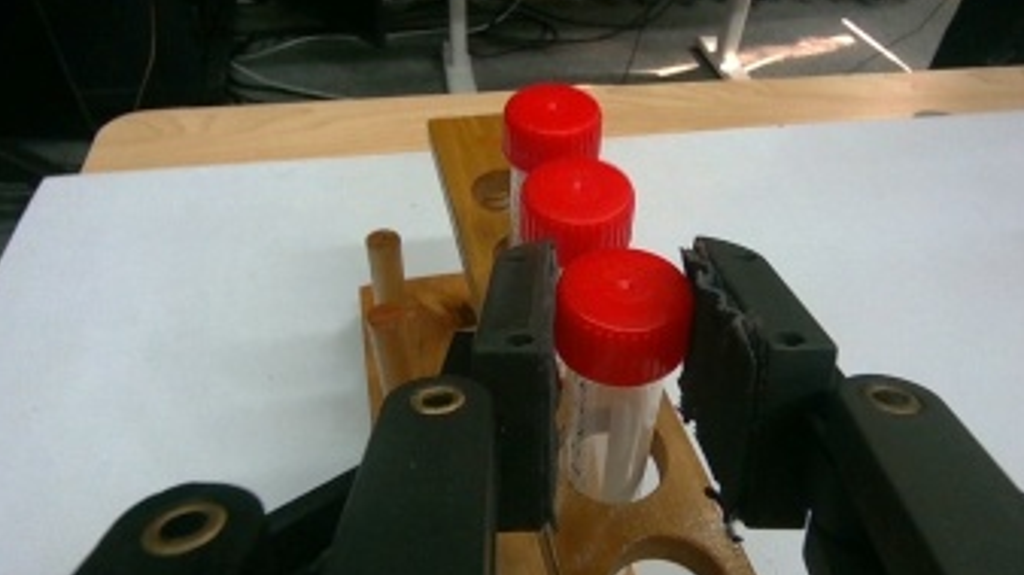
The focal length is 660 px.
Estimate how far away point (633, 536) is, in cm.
12.0
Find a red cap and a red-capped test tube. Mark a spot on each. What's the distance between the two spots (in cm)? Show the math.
Red cap: pixel (621, 327), depth: about 8.6 cm
Red-capped test tube: pixel (578, 190), depth: about 10.4 cm
Gap across the image: about 2.1 cm
Depth gap = 10.4 - 8.6 = 1.8 cm
Straight-line distance = sqrt(gap across the image^2 + depth gap^2) = sqrt(2.1^2 + 1.8^2) = 2.8 cm
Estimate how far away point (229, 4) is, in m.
1.756
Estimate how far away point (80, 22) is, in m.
1.101
